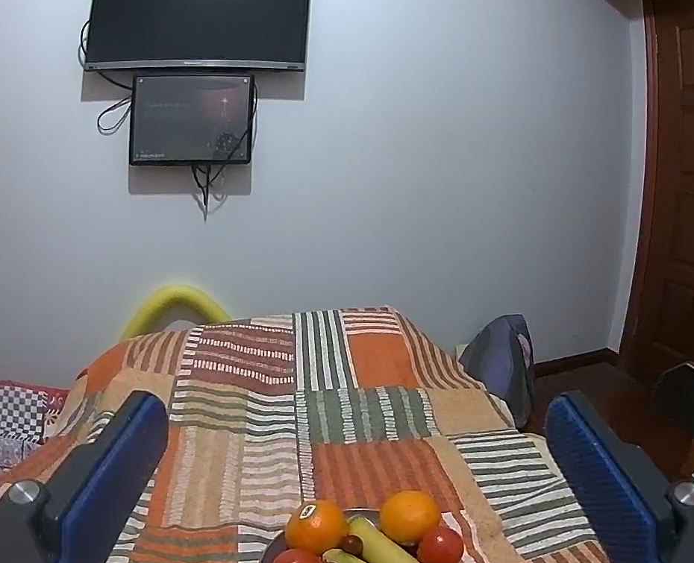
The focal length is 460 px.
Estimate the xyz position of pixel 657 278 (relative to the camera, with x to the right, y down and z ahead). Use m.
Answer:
(1.511, -0.001, 1.868)

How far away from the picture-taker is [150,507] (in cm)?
46.8

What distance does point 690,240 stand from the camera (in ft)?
5.467

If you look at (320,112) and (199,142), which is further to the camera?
(320,112)

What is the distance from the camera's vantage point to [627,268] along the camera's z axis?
206.2 cm

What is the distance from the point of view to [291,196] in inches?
59.99

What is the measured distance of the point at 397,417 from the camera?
696 millimetres

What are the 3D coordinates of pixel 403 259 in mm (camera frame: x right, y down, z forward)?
(210, -84, 1706)

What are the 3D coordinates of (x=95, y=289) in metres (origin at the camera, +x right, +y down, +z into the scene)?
(-0.854, 0.034, 1.396)

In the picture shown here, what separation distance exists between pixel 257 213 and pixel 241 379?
2.858ft

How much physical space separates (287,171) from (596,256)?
1.543 metres

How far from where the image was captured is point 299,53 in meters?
1.340

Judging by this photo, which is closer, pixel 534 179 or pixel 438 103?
pixel 438 103

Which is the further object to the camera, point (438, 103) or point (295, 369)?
point (438, 103)

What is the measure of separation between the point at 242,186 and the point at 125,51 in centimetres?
60.0

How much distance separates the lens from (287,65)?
134.1 cm

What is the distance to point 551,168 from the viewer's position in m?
1.814

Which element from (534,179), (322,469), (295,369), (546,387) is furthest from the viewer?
(546,387)

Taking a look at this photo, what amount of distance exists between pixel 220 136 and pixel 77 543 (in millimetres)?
1401

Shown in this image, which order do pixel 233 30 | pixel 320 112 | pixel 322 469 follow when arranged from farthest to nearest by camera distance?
pixel 320 112 → pixel 233 30 → pixel 322 469

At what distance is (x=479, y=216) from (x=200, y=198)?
1.060 meters

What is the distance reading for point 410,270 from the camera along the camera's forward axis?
1.728 m

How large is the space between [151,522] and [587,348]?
228.8 cm
